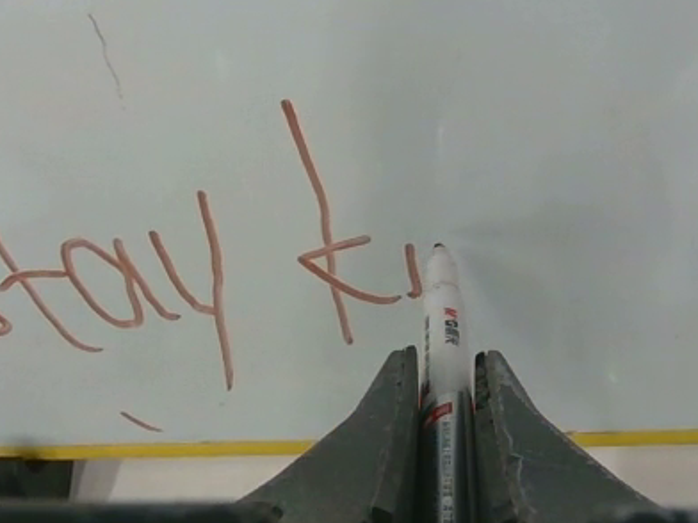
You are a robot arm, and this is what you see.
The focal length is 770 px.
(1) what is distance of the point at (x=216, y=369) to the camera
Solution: 259 mm
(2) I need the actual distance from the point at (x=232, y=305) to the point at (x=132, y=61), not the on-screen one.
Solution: 77 mm
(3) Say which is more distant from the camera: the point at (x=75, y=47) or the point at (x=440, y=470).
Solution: the point at (x=75, y=47)
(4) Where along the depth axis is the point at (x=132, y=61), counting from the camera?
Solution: 210 mm
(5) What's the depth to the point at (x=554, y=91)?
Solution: 197 mm
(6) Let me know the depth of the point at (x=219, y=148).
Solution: 219 mm
